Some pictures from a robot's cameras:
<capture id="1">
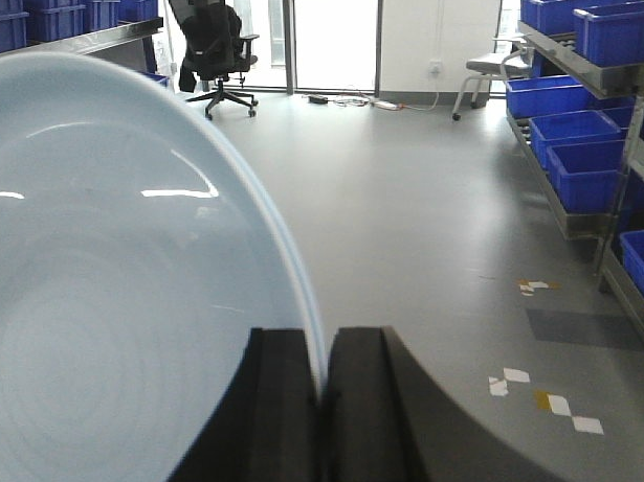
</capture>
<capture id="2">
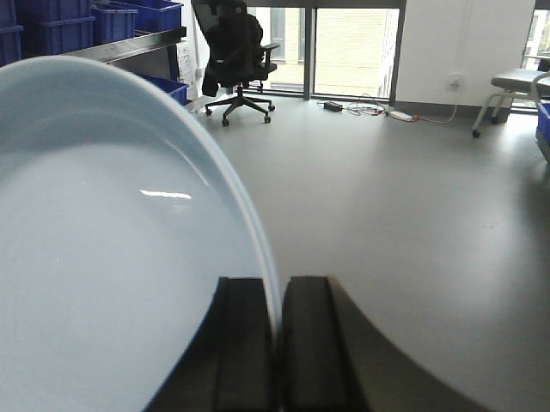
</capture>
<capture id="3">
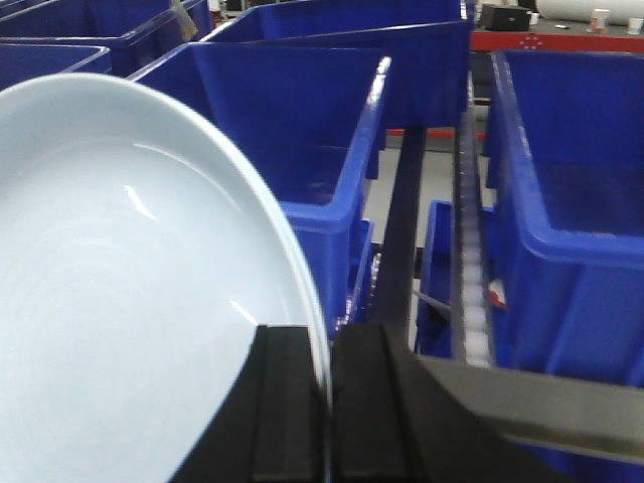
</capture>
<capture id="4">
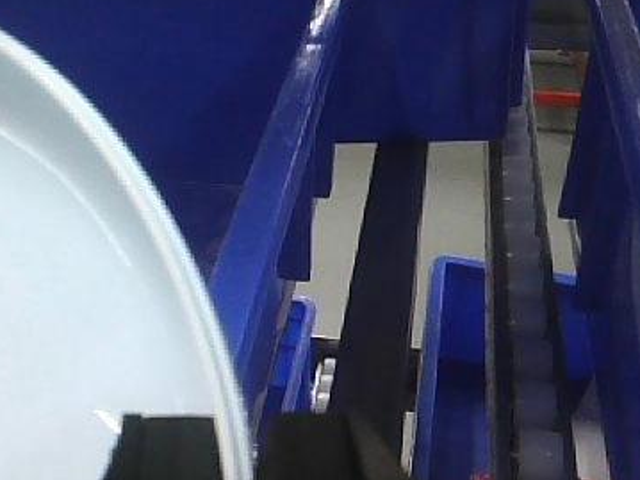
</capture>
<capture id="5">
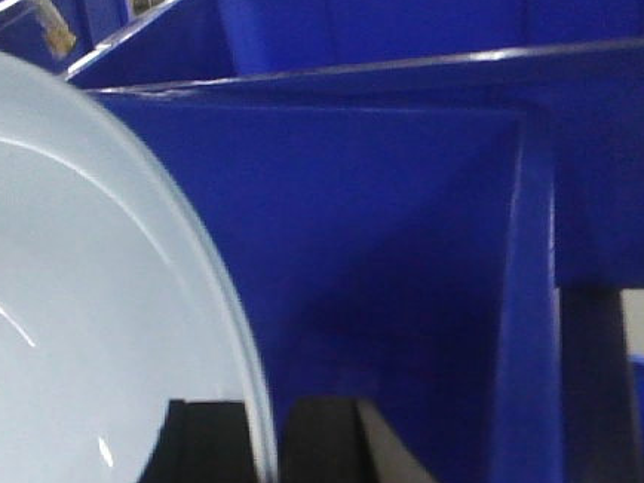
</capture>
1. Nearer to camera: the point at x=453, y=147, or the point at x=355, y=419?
point at x=355, y=419
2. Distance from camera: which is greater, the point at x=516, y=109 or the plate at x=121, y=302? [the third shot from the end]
point at x=516, y=109
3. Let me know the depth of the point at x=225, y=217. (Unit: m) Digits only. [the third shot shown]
0.154
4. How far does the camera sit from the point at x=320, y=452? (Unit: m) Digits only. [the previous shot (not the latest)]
0.105
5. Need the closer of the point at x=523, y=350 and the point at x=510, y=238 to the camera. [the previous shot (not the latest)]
point at x=523, y=350
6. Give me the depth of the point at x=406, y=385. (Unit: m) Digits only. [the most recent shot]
0.466
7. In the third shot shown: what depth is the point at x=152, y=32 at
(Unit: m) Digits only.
0.989
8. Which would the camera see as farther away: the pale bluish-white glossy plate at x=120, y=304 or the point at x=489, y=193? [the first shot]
point at x=489, y=193
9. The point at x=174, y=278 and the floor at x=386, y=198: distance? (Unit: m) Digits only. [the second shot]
2.308
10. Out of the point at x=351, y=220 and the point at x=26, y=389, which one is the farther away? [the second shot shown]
point at x=351, y=220
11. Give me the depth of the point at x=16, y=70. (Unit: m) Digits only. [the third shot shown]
0.903
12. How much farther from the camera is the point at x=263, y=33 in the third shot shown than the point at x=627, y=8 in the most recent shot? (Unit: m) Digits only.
0.429
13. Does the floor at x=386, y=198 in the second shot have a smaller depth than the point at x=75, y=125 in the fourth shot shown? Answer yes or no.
no
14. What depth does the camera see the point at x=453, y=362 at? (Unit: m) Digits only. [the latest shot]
0.477
